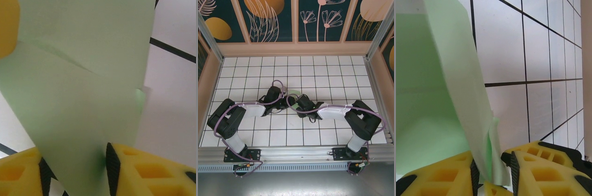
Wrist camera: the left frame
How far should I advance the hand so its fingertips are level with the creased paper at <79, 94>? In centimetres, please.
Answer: 2.6 centimetres in the pointing direction.
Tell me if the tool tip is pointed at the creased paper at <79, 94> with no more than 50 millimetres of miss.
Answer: Yes
